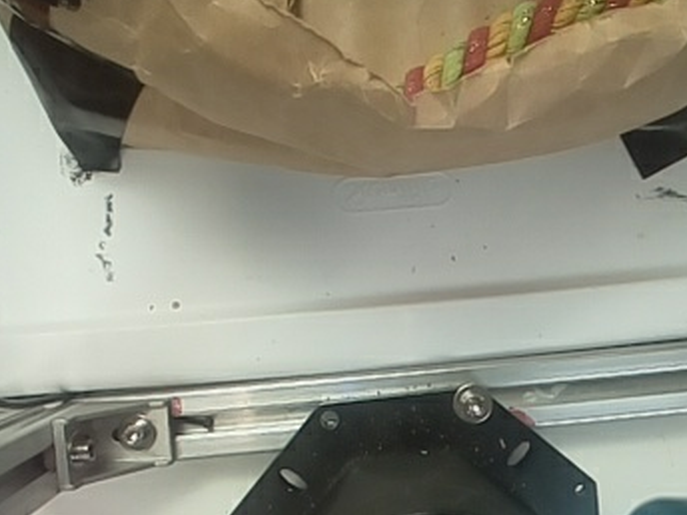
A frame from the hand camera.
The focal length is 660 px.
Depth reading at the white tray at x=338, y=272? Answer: 295 mm.
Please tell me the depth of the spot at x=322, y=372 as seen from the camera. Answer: 293 mm.
